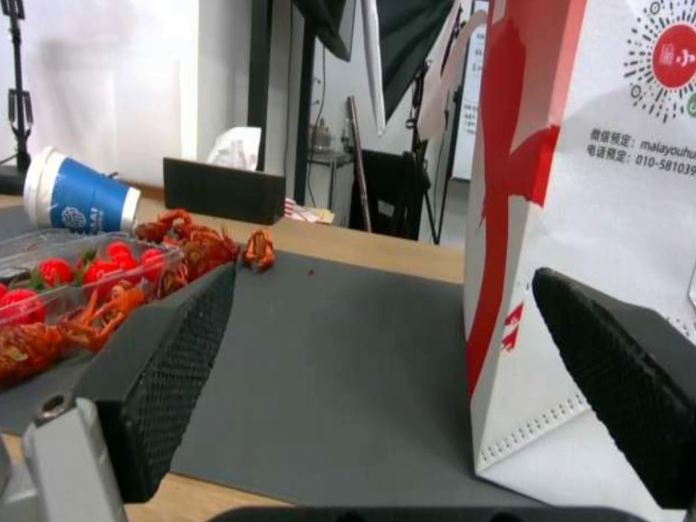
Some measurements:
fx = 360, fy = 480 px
Out of pixel column 487, row 409 and pixel column 357, row 333, the one further from the camera is pixel column 357, row 333.
Out of pixel column 295, row 76 and pixel column 53, row 285, the one further from the camera is pixel column 295, row 76.
Out of pixel column 22, row 337 and pixel column 633, row 482, the one further from the camera is pixel column 22, row 337.
Straight-line distance, pixel column 357, row 333 to pixel column 487, row 409: 0.18 meters.
From where the picture was taken, pixel column 519, row 497 is about 0.22 meters away.
The vector from pixel column 633, row 482 to pixel column 519, row 497 has a length of 0.06 meters.
The real-world distance between pixel column 295, row 76 and pixel column 22, row 337 is approximately 1.15 meters.
